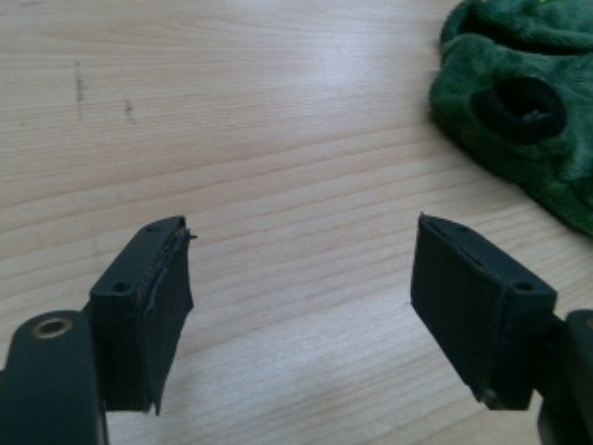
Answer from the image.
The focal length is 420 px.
Operator: Between the garment at (561, 116) and pixel (64, 327), what's closest to the camera? Use a full sentence.
Robot: Depth-wise, of the garment at (561, 116) and pixel (64, 327), the nearer is pixel (64, 327).
Operator: What's the camera's distance to pixel (233, 108)? No need to be exact. Use a full sentence.
Robot: Relative to the camera, pixel (233, 108) sits at a depth of 199 mm.
Operator: What's the distance between pixel (384, 22) and the garment at (561, 116)? No need to be exact. Use a full sentence.
Robot: The actual distance between pixel (384, 22) and the garment at (561, 116) is close to 135 mm.
